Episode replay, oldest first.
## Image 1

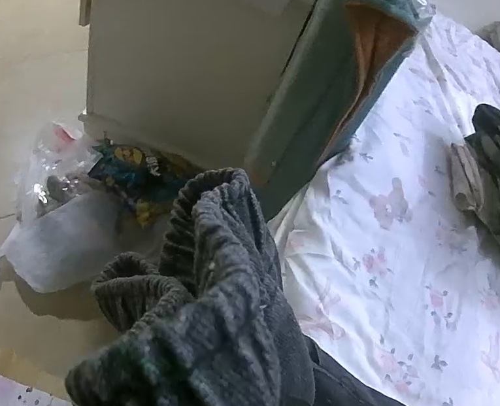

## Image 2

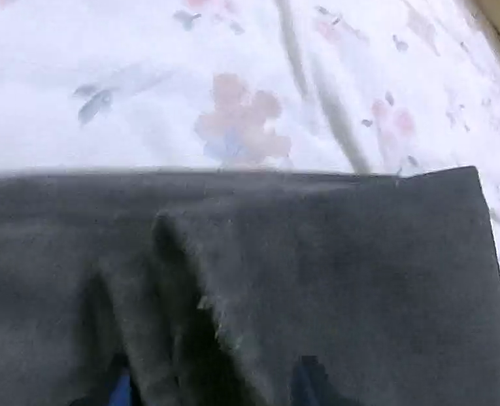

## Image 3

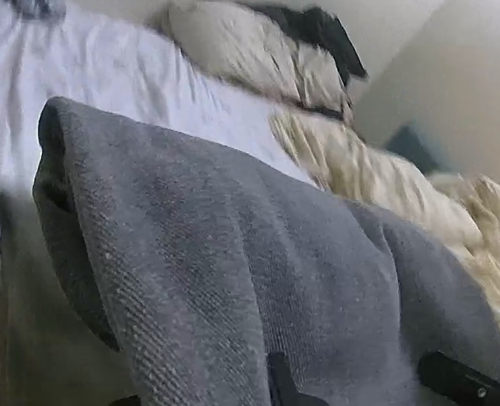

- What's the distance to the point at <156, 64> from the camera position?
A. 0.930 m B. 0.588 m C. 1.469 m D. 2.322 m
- A
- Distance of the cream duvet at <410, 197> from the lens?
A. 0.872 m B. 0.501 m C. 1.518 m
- A
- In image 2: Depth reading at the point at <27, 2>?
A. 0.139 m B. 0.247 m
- A
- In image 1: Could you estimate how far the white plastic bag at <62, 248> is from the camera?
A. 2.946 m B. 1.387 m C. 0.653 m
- C
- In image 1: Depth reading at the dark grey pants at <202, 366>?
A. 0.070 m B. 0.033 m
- A
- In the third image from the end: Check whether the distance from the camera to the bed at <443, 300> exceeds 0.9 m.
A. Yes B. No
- B
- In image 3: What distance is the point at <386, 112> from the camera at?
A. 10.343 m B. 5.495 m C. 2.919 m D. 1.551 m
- D
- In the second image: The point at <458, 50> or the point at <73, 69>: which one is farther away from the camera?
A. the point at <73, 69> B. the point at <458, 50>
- B
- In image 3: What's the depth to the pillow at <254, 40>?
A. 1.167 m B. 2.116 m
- A
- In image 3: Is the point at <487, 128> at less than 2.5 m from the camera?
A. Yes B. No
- A
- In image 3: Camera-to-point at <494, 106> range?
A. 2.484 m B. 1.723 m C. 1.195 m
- C
